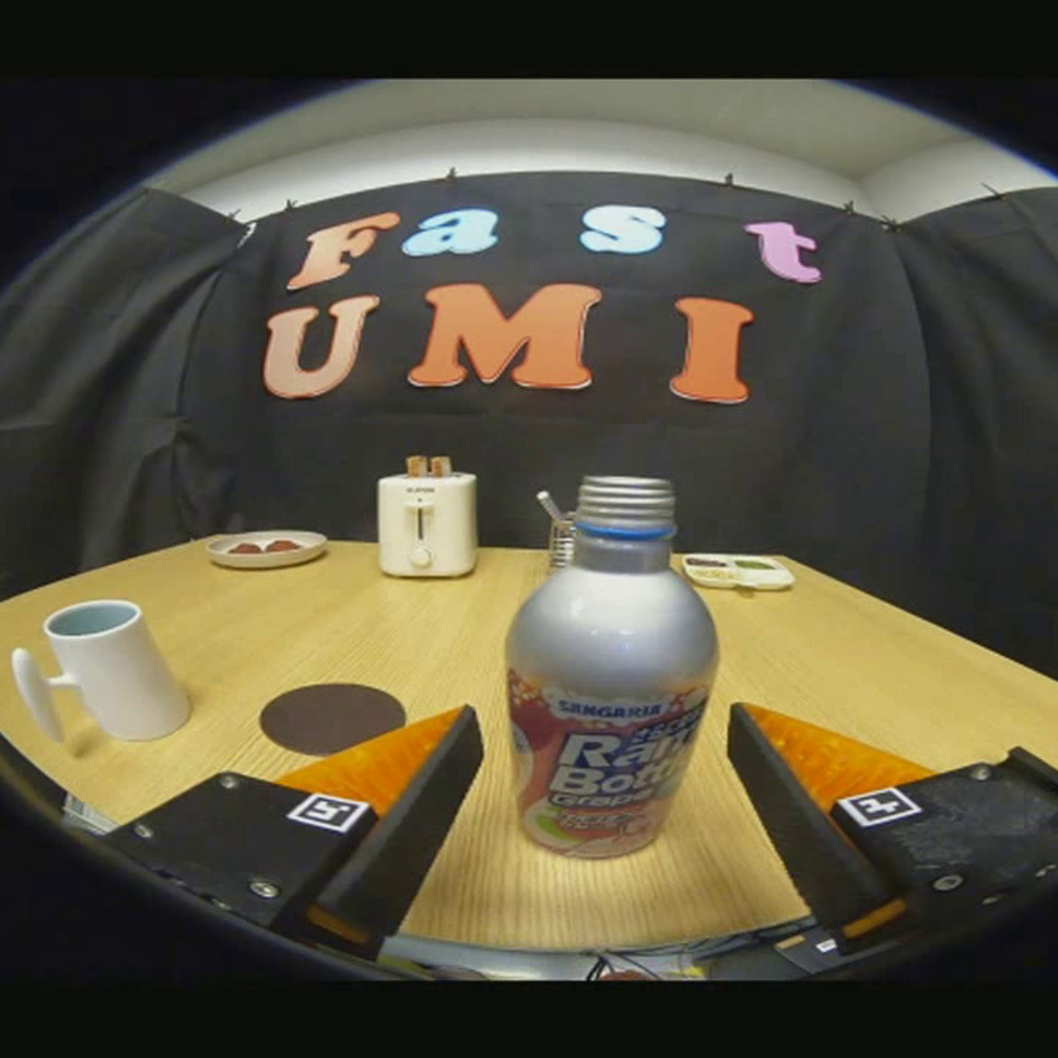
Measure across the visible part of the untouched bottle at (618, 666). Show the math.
Real size: about 7.1 cm
Edge pixels: (507, 666), (716, 666)
Size in pixels = 716 - 507 = 209 px
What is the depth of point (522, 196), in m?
0.863
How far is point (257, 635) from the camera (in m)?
0.395
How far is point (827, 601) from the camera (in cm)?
66.8
